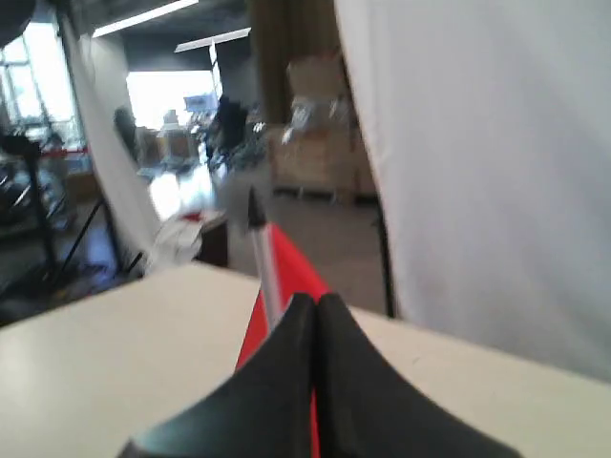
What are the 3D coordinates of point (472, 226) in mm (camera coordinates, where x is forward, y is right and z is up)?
(1017, 361, -37)

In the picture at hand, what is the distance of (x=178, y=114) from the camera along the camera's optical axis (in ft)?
16.99

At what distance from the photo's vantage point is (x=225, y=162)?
5.17 metres

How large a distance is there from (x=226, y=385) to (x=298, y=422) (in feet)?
0.05

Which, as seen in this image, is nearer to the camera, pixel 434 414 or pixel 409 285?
pixel 434 414

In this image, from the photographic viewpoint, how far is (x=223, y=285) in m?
0.88

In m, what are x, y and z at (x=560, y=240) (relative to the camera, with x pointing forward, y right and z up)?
(0.909, 0.491, -0.060)

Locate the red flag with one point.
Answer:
(291, 260)

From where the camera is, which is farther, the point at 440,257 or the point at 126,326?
the point at 440,257

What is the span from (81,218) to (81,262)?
63.7 cm

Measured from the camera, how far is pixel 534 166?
0.90 meters

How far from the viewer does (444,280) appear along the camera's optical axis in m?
1.11

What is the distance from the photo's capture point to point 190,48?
5.24 m

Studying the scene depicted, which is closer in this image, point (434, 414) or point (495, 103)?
point (434, 414)

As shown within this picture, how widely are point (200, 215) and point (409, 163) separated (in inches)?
86.95

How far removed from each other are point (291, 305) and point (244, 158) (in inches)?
204.53

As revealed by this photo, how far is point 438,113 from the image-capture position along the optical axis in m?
0.98

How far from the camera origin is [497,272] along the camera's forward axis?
1.01 metres
